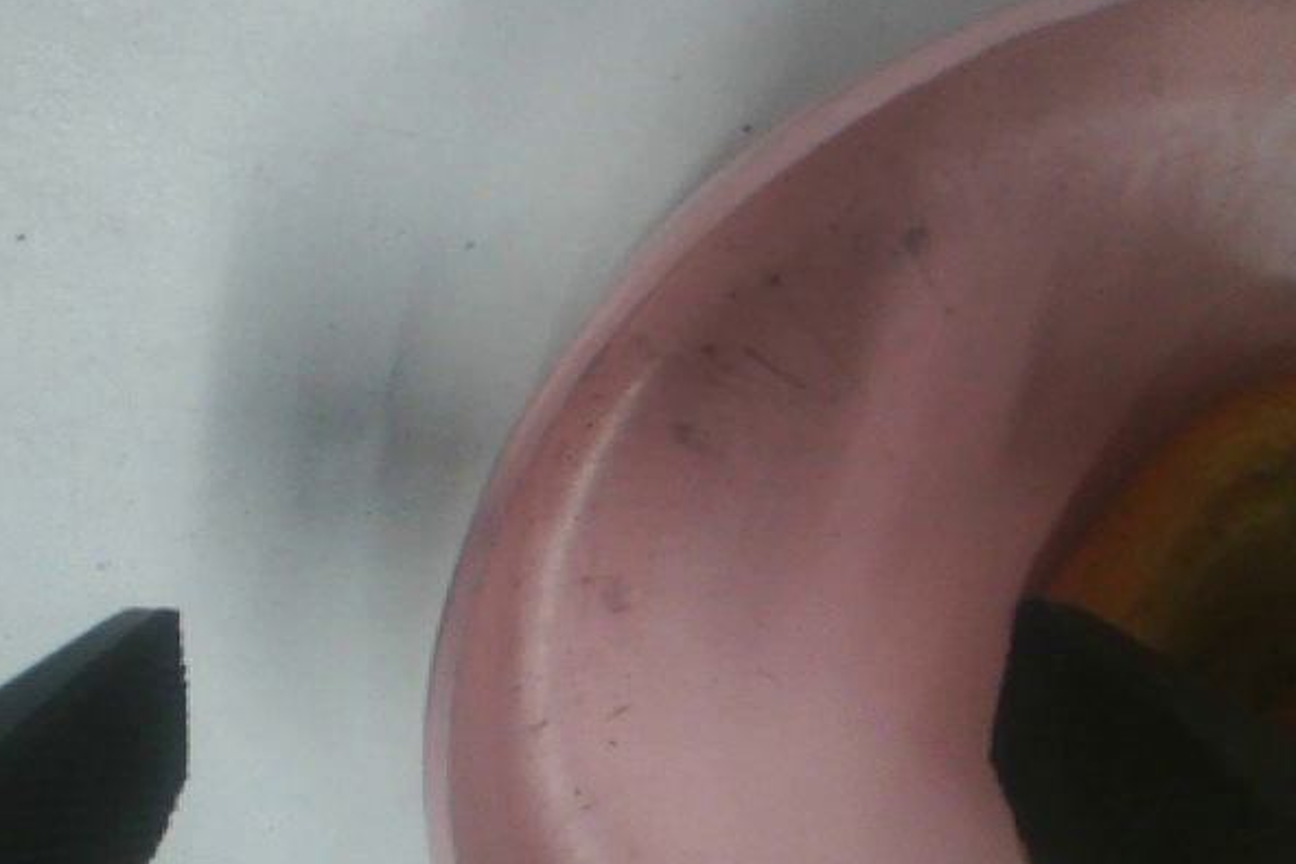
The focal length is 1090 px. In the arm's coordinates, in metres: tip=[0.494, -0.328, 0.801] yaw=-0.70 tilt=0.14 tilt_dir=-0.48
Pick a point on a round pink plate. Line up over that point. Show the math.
Round pink plate: pixel (771, 578)
Where the gripper would land: (565, 568)
Error right in the picture ~ 0.029 m
Error up in the picture ~ -0.003 m
Picture right, in the arm's axes = (cos(yaw), sin(yaw)) = (cos(-0.70), sin(-0.70)) = (0.765, -0.644)
Picture up, in the arm's axes = (-sin(yaw), cos(yaw)) = (0.644, 0.765)
Move = error right * picture right + error up * picture up = 0.029 * (0.765, -0.644) + (-0.003) * (0.644, 0.765) = (0.020, -0.021) m
New position = tip + move = (0.494, -0.328) + (0.020, -0.021) = (0.514, -0.349) m
Length of the move = sqrt(0.020**2 + (-0.021)**2) = 0.029 m
Lined up before the move (within 0.02 m)? 0.029 >= 0.02, so no
